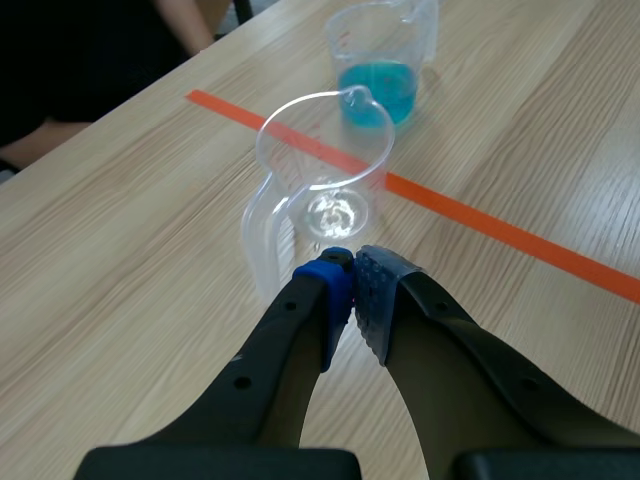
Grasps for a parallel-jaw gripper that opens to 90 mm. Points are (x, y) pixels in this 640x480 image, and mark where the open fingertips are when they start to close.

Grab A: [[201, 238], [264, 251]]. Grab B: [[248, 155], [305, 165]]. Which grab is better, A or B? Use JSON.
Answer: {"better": "B", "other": "slips"}

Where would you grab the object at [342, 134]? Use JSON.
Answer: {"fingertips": [[251, 161], [320, 229]]}

